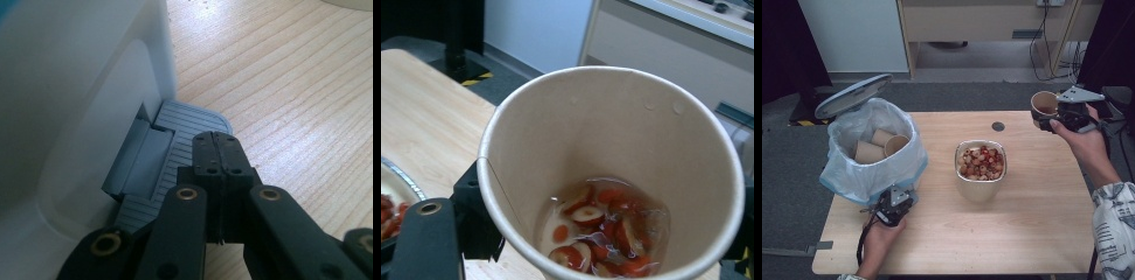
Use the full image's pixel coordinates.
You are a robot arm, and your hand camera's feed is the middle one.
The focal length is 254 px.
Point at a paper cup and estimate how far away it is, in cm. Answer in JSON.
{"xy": [611, 168], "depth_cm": 13.7}
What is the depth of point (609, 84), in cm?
10.0
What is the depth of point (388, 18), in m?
1.452
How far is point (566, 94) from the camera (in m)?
0.100
